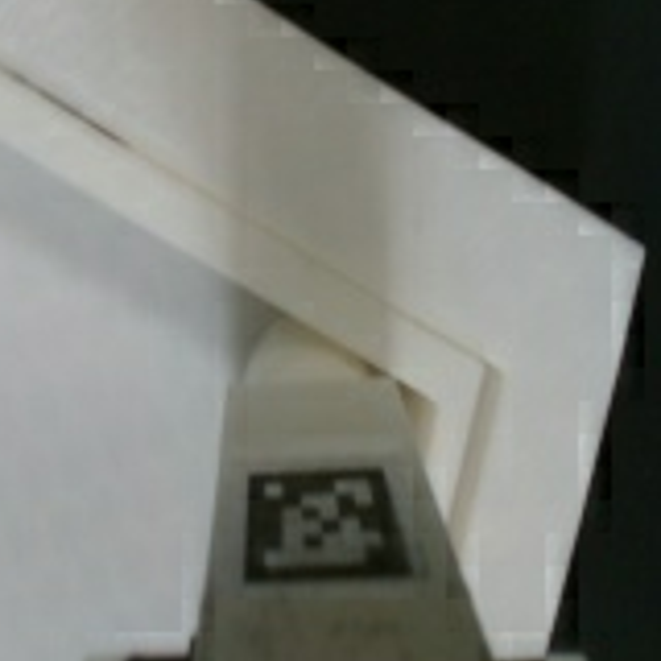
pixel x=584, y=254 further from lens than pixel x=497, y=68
Nope
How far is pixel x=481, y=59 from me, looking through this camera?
Around 0.143 meters
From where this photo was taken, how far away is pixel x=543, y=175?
Around 0.147 meters
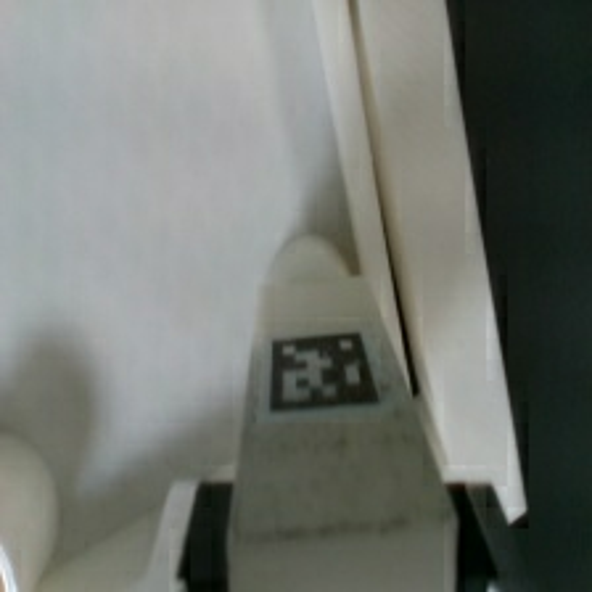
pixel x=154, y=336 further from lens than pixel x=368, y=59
Yep
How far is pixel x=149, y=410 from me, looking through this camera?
Around 0.147 meters
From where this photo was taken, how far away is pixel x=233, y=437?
Around 0.149 meters
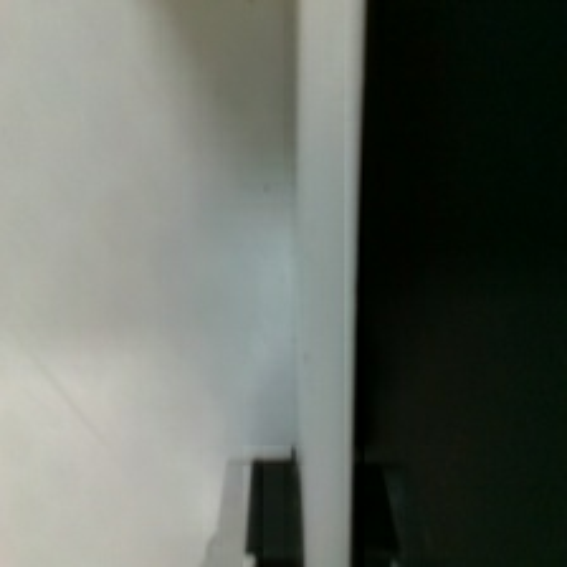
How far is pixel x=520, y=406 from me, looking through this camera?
Around 0.095 meters
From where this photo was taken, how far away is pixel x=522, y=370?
Around 0.093 meters
